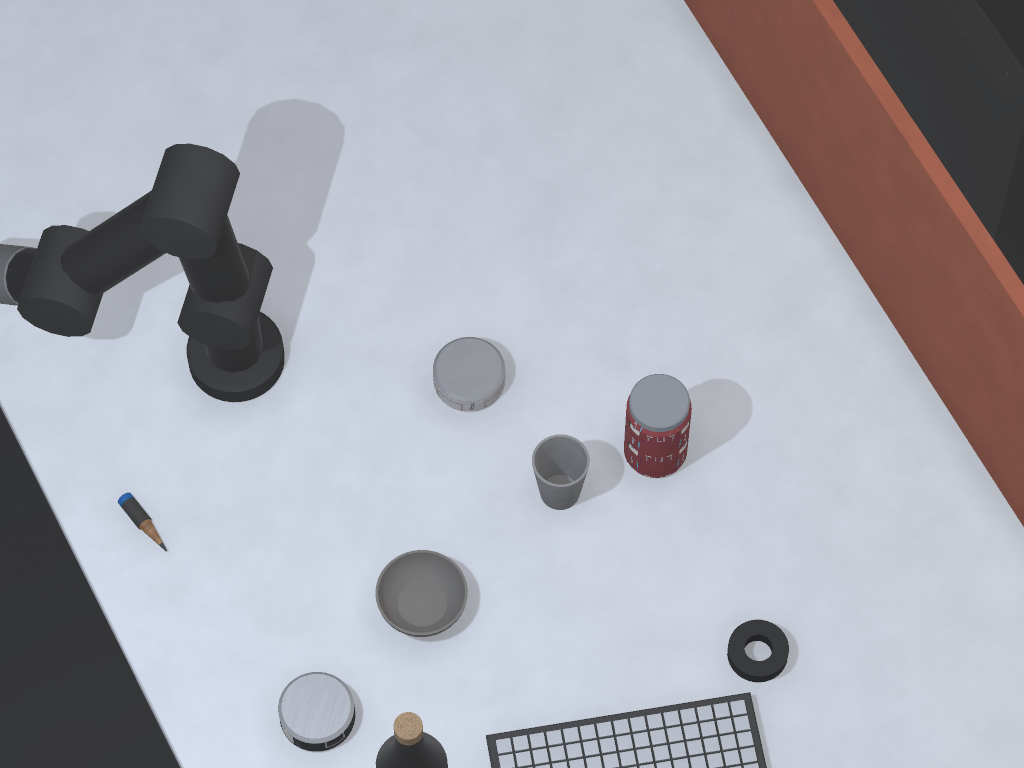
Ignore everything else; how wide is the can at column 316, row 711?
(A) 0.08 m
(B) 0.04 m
A
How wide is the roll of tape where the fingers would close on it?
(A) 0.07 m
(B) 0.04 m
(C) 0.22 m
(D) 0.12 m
A
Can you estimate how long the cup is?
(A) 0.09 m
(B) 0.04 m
A
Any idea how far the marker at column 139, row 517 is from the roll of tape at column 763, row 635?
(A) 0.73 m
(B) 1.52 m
A
